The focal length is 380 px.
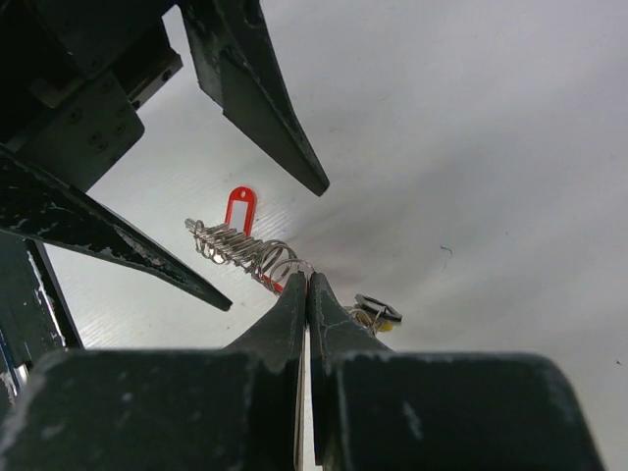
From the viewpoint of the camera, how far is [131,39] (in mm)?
123

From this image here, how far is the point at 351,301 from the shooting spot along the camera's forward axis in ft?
0.92

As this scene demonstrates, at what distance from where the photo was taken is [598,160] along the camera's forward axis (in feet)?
0.83

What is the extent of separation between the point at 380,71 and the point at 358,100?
0.03 m

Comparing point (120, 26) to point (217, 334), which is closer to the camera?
point (120, 26)

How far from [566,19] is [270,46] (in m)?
0.25

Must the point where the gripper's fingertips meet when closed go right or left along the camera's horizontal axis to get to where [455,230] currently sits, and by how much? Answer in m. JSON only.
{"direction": "right", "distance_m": 0.102}

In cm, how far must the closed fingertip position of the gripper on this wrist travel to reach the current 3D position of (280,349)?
7.2

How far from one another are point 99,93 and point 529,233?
25.9cm

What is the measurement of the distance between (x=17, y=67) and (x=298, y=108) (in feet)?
0.70

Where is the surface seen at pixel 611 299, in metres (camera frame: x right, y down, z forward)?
(0.192, 0.041, 0.244)

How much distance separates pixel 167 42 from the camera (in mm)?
160

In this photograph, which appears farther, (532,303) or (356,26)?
(356,26)

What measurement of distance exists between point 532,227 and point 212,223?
0.24m

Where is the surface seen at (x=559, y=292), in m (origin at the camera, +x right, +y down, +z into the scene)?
(0.163, 0.037, 0.251)

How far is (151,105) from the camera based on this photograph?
0.34 m

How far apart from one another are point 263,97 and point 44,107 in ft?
0.23

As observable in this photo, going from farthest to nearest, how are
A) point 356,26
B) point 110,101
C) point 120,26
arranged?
1. point 356,26
2. point 110,101
3. point 120,26

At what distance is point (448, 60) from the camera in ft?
0.92

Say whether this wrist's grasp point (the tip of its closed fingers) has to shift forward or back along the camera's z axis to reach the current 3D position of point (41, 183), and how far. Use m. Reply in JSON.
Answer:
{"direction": "back", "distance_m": 0.048}

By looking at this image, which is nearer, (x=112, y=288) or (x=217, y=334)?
(x=217, y=334)

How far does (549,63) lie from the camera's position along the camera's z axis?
0.27m

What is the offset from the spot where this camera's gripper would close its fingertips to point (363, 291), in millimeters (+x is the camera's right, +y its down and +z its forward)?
(38, 23, 131)

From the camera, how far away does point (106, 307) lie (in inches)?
12.97

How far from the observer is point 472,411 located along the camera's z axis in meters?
0.03

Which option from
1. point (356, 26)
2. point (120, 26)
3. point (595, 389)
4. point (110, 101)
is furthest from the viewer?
point (356, 26)

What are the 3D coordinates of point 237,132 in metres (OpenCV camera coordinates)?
(-0.062, -0.085, 0.314)
